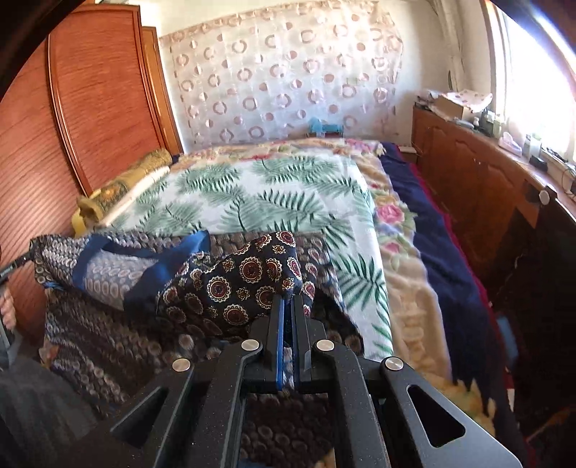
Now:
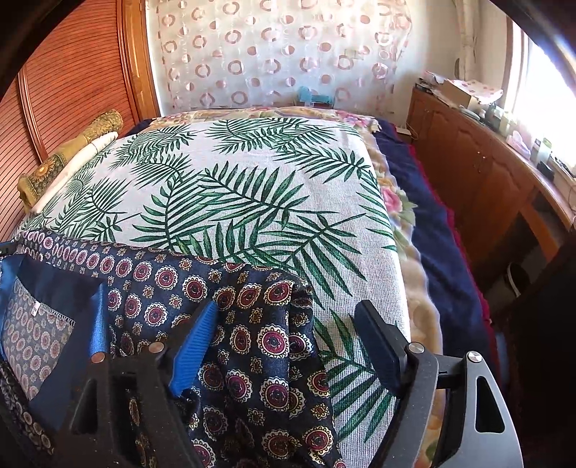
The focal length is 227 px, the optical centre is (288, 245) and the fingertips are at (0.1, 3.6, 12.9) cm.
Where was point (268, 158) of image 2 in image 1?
[297, 186]
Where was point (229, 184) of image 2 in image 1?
[276, 202]
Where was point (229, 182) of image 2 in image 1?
[276, 201]
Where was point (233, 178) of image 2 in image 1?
[278, 198]
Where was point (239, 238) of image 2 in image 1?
[288, 228]
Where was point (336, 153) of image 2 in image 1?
[339, 180]
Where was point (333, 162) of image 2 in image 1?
[337, 186]
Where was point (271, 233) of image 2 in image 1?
[305, 225]
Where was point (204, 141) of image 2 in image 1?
[251, 177]
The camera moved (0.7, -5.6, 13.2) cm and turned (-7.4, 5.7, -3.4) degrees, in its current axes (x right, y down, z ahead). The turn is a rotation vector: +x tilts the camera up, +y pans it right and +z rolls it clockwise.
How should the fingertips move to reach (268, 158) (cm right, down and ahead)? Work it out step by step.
Match in image 1: (297, 186)
Lens distortion: too large to triangulate
Depth: about 22.6 cm
Right of the camera: about -2.2 cm
Down from the camera: about -9.2 cm
Offset = (right, down, depth) - fingertips = (-2.2, -9.2, 22.6) - (0.1, 3.6, 12.9) = (-2.3, -12.8, 9.7) cm
Would the fingertips close on that exact spot? no
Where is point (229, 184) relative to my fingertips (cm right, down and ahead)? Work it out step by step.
Match in image 1: (276, 202)
Lens distortion: too large to triangulate
Depth: about 19.5 cm
Right of the camera: about -5.3 cm
Down from the camera: about -5.5 cm
Offset = (right, down, depth) - fingertips = (-5.3, -5.5, 19.5) - (0.1, 3.6, 12.9) = (-5.4, -9.1, 6.6) cm
Would the fingertips close on that exact spot? no
